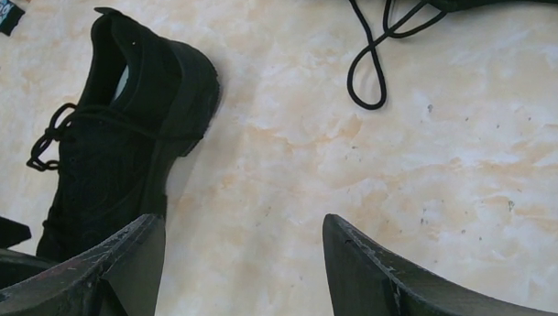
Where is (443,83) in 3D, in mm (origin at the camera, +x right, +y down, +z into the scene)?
(119, -54, 298)

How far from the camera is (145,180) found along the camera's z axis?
12.66 inches

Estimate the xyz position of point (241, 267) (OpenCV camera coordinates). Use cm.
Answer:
(-3.0, 8.6, 30.8)

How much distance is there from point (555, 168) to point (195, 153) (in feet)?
0.891

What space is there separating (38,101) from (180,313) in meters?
0.362

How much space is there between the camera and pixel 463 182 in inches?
10.58

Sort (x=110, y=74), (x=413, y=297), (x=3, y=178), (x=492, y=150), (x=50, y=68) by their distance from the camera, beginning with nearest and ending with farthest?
(x=413, y=297)
(x=492, y=150)
(x=110, y=74)
(x=3, y=178)
(x=50, y=68)

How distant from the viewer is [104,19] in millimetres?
299

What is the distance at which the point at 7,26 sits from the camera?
0.590 metres

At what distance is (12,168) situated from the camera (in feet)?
1.551

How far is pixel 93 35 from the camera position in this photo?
0.305m

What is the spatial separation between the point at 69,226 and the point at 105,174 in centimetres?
4.9

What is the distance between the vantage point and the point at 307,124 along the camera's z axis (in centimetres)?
33.0

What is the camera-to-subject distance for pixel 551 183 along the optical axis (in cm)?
24.9

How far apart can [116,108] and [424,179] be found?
23.0 cm

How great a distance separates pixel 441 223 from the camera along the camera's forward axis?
0.265m

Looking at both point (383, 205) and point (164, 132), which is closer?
point (383, 205)

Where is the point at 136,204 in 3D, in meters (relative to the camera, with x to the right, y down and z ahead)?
(-0.117, 0.038, 0.316)

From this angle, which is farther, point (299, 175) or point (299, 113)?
point (299, 113)

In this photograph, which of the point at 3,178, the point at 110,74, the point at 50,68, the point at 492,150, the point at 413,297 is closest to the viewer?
the point at 413,297

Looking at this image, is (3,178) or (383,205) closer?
(383,205)

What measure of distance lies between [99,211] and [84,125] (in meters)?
0.066

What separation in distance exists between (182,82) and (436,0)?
201mm
